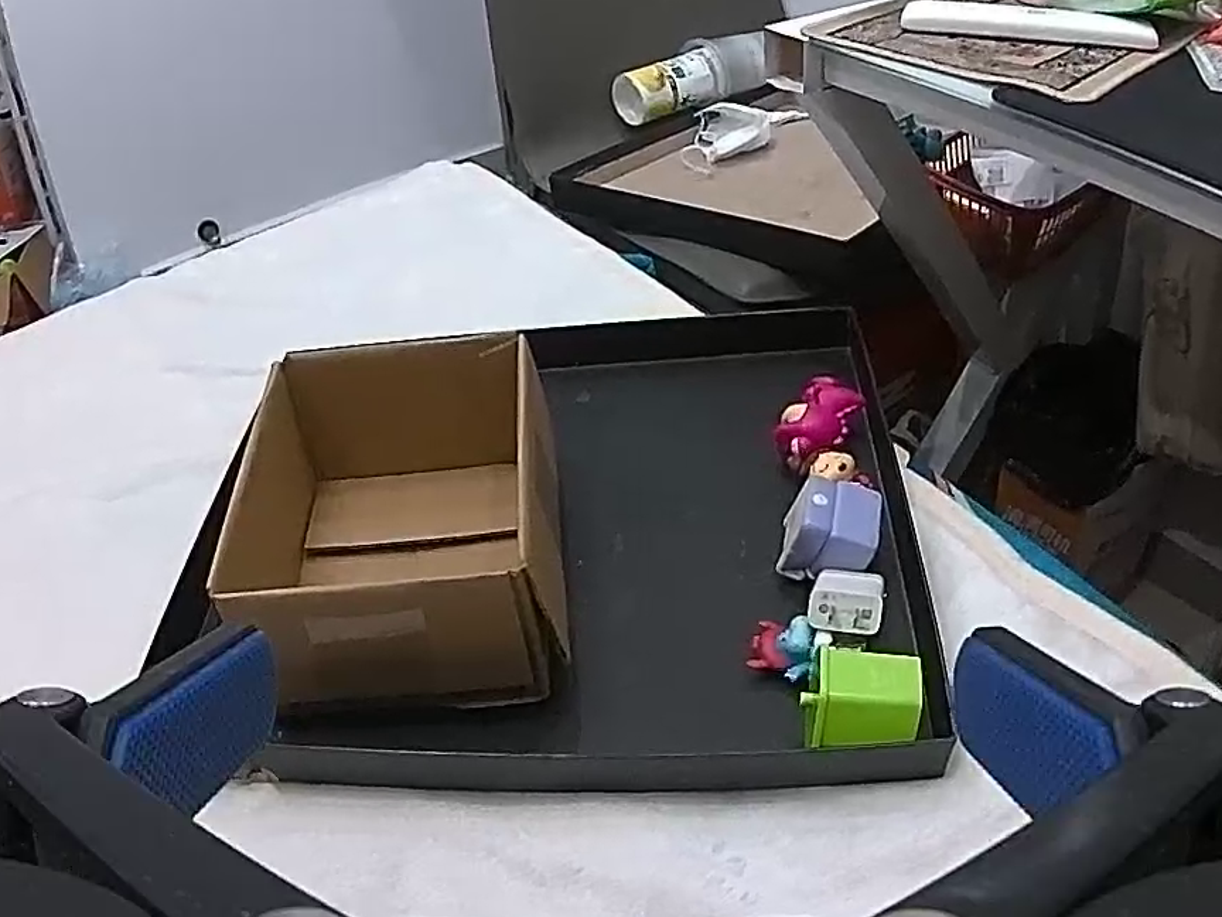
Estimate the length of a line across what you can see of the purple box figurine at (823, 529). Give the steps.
Physical size ≈ 5.0 cm
Endpoints: (785, 522), (879, 540)
Size in the image = √((879 − 785)² + (540 − 522)²) = 96 px
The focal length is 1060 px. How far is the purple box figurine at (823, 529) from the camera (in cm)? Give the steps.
Depth = focal length × physical size ÷ size in the image = 1060 × 5.0 ÷ 96 = 55.2 cm
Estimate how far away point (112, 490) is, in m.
0.67
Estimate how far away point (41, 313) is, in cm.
166.2
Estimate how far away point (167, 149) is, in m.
1.74
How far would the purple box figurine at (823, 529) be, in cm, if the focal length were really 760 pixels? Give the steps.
Depth = focal length × physical size ÷ size in the image = 760 × 5.0 ÷ 96 = 39.6 cm
